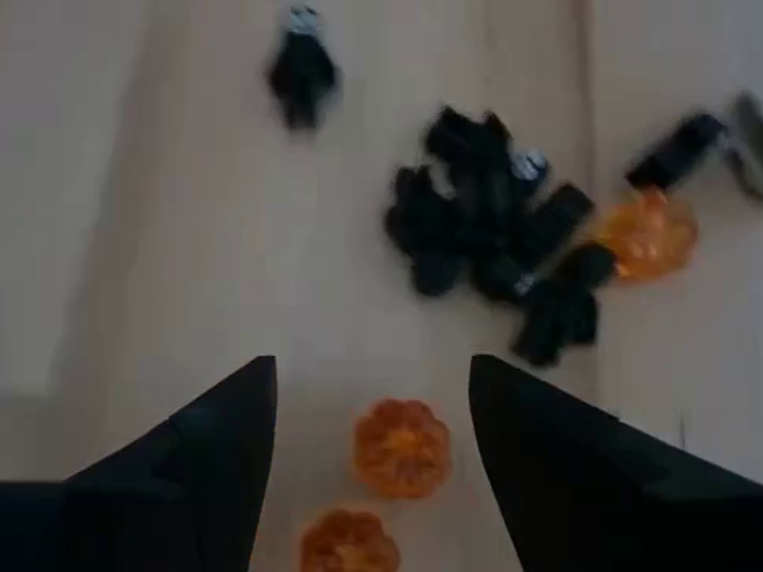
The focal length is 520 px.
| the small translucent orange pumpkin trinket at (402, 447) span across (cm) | 2.3 |
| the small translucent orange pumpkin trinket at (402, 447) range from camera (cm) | 12.0 |
